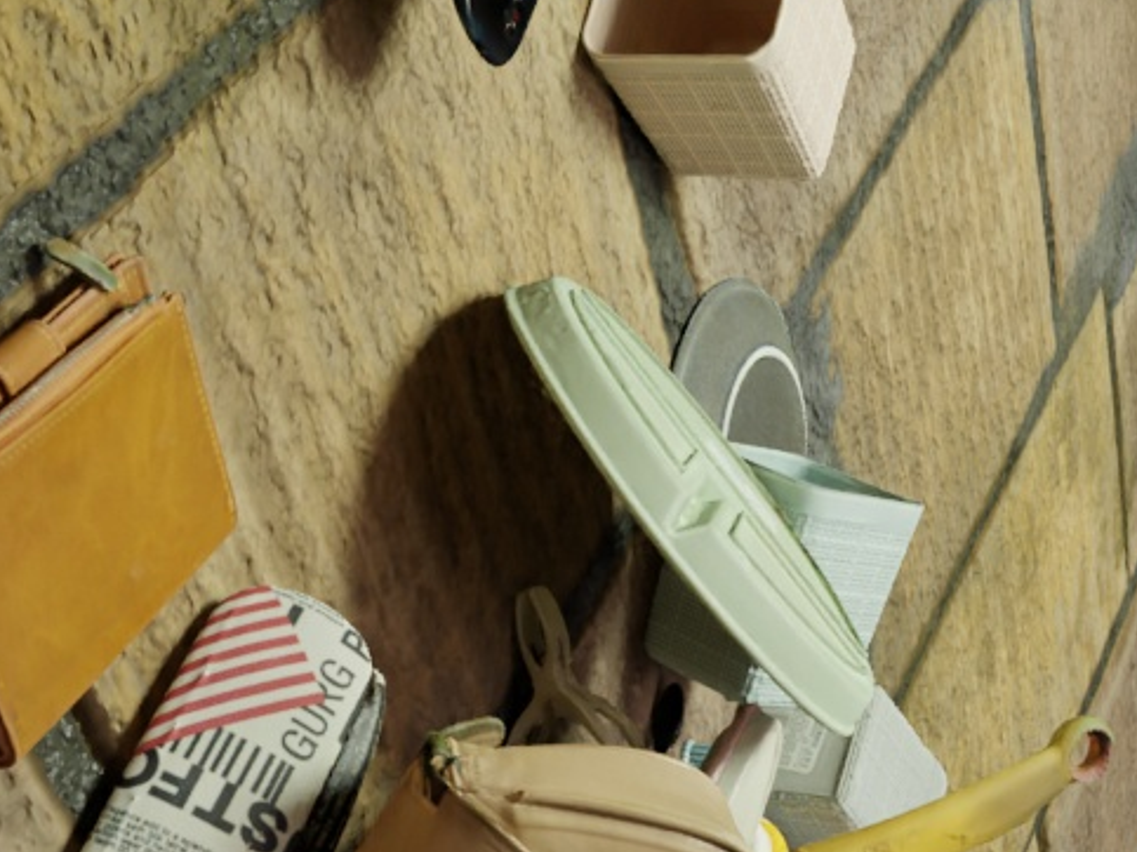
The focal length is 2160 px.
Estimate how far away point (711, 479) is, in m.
0.870
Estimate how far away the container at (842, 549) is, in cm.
104.4
